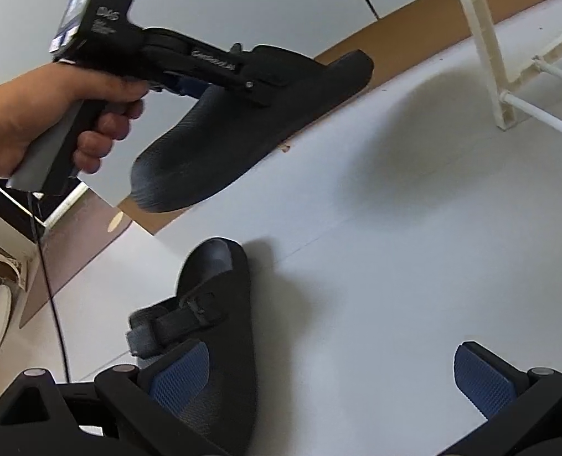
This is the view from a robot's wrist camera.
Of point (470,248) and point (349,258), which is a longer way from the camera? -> point (349,258)
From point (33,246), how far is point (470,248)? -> 57.0 in
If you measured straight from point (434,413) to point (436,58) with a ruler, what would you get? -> 18.6 in
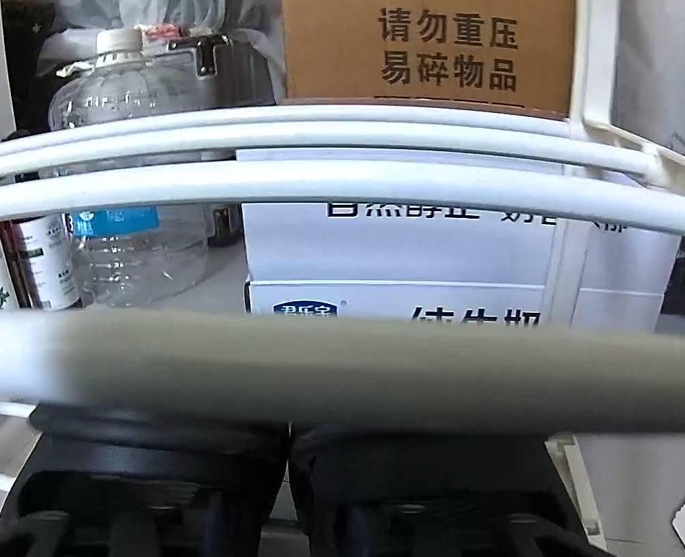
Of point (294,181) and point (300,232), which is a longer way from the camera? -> point (300,232)
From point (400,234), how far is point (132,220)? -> 12.1 in
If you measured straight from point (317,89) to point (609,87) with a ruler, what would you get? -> 10.8 in
